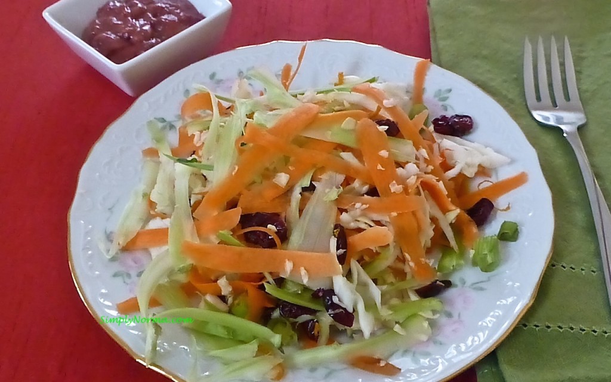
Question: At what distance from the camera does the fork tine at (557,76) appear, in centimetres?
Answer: around 45 centimetres

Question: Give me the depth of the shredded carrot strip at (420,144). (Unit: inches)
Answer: around 16 inches

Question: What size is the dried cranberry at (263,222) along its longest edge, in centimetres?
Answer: around 2 centimetres

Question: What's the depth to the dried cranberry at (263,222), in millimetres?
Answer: around 366 millimetres

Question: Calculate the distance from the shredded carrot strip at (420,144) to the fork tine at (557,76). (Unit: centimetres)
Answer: around 11 centimetres

